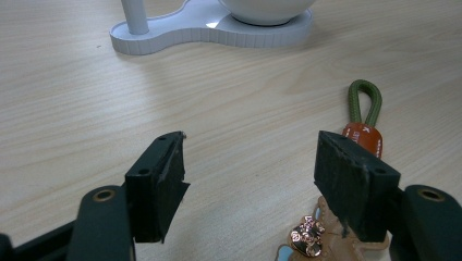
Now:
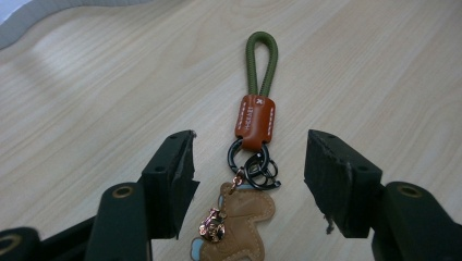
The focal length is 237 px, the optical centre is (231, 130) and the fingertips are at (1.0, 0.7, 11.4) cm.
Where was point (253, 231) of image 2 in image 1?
[359, 258]
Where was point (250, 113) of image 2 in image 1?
[355, 137]
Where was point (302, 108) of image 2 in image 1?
[411, 152]
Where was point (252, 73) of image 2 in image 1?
[356, 109]
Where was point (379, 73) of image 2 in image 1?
out of view
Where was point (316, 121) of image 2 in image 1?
[431, 167]
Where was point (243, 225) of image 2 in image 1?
[346, 247]
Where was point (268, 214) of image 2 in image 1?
[380, 245]
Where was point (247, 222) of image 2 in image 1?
[352, 246]
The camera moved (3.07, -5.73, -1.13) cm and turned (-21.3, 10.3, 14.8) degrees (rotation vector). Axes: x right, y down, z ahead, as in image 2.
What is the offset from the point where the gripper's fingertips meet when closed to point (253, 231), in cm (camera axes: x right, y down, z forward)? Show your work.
Same point in image 1: (359, 258)
Lens distortion: small
Corrected for the turn = (359, 258) rotated by (21.3, -10.3, -14.8) degrees = (313, 130)
Disparity in y = 130 − 231 = -101 px
Pixels from centre = 130 − 130 = 0 px
Depth = (focal length × move down − pixels from centre × move ahead) ÷ disparity = (237 × (-5.73) − 0 × (-1.13)) ÷ (-101) = (-1358.01 − 0) ÷ (-101) = -1358.01 ÷ (-101) = 13.4 cm
Right of the camera = (x − centre x) × depth ÷ focal length = (253 − 231) × 13.4 ÷ 237 = 1.2 cm
Down from the camera = (y − centre y) × depth ÷ focal length = (231 − 130) × 13.4 ÷ 237 = 5.7 cm
Offset = (right, down, depth) − fingertips = (1.2, 5.7, 13.4) − (1.0, 0.7, 11.4) = (0.2, 5.0, 2.0) cm
Between the fingers? no
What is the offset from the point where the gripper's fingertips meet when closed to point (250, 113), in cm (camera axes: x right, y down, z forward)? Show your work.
Same point in image 1: (355, 137)
Lens distortion: small
Corrected for the turn = (355, 137) rotated by (21.3, -10.3, -14.8) degrees = (299, 21)
Disparity in y = 21 − 113 = -92 px
Pixels from centre = 21 − 130 = -109 px
Depth = (focal length × move down − pixels from centre × move ahead) ÷ disparity = (237 × (-5.73) − (-109) × (-1.13)) ÷ (-92) = (-1358.01 − 123.17) ÷ (-92) = -1481.18 ÷ (-92) = 16.1 cm
Right of the camera = (x − centre x) × depth ÷ focal length = (250 − 231) × 16.1 ÷ 237 = 1.3 cm
Down from the camera = (y − centre y) × depth ÷ focal length = (113 − 130) × 16.1 ÷ 237 = -1.2 cm
Offset = (right, down, depth) − fingertips = (1.3, -1.2, 16.1) − (1.0, 0.7, 11.4) = (0.3, -1.9, 4.7) cm
Between the fingers? no
